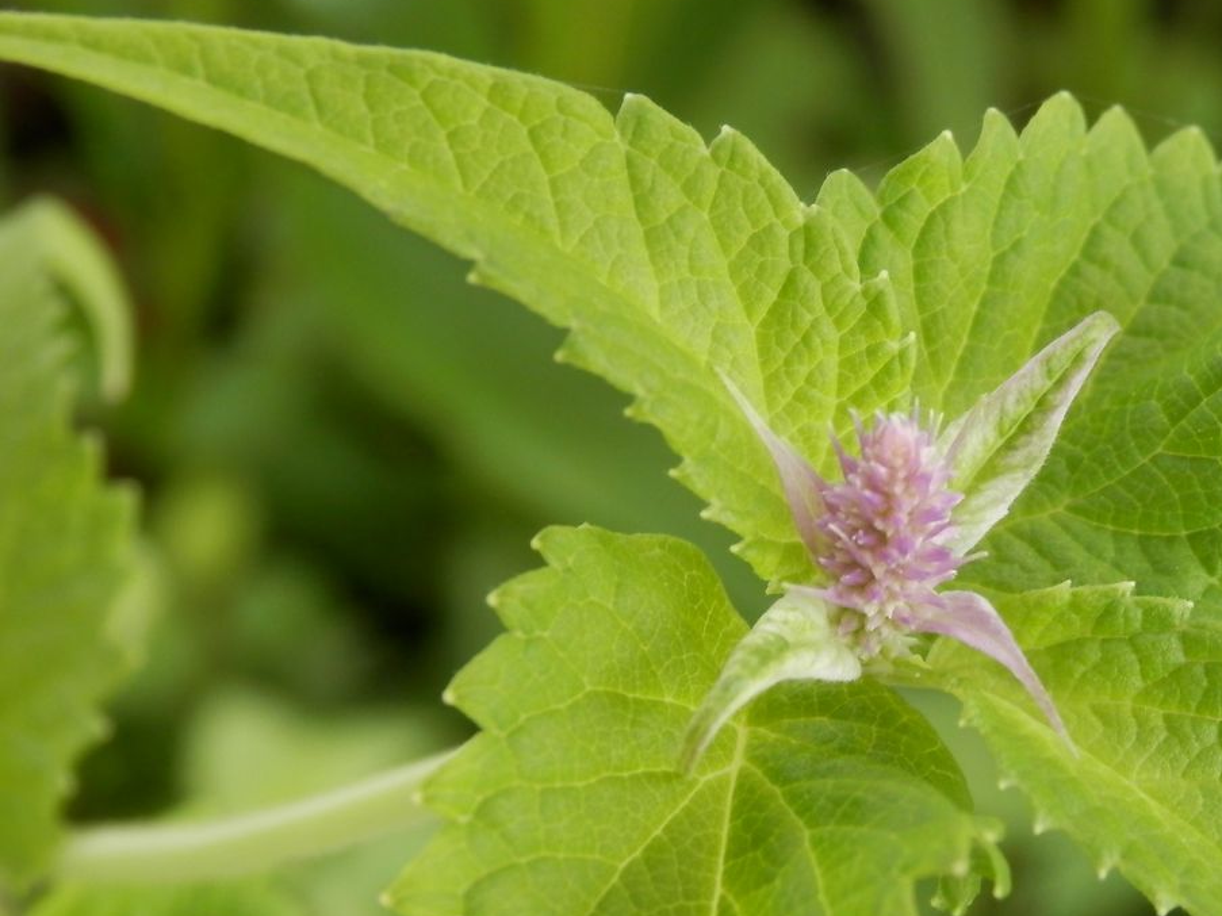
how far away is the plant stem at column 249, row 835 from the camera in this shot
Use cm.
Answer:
17.6 cm or so.
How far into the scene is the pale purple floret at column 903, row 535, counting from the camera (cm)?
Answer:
It's roughly 15.2 cm from the lens.
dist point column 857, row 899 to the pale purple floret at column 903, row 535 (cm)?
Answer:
Roughly 2.1 cm in a straight line.
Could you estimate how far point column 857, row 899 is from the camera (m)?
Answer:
Somewhere near 0.144 m.
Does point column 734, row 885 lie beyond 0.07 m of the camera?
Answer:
Yep
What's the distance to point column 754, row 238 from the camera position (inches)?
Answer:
That's 6.2 in.
